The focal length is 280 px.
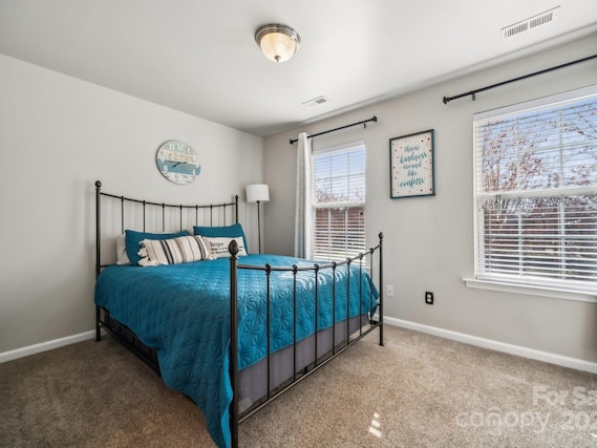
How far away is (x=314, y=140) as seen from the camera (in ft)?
11.9

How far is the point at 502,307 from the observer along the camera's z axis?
7.54ft

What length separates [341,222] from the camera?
3.38 m

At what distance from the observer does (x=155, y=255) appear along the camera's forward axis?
2596 mm

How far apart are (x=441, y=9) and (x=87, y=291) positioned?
3.57m

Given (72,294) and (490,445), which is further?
(72,294)

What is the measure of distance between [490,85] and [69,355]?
13.5 ft

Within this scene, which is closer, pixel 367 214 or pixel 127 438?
pixel 127 438

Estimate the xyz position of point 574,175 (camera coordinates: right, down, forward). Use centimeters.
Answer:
(202, -35, 203)

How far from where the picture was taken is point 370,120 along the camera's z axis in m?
3.02

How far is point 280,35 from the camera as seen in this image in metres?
1.89

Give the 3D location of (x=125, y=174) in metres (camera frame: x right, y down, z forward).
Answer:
(-1.74, -0.50, 2.90)

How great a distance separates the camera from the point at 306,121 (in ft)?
11.9

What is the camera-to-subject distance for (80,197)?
263 centimetres

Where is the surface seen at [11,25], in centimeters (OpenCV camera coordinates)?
(-191, -132, 194)

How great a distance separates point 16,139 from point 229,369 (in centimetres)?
257

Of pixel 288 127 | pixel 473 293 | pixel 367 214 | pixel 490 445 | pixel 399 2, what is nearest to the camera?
pixel 490 445

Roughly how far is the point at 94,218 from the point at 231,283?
217cm

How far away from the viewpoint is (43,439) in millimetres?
1451

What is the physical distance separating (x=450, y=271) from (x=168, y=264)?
101 inches

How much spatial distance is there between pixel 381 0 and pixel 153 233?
9.30 ft

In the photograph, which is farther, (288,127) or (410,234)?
(288,127)

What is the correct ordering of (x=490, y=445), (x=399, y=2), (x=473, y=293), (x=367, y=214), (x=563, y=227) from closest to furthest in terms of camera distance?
(x=490, y=445) < (x=399, y=2) < (x=563, y=227) < (x=473, y=293) < (x=367, y=214)
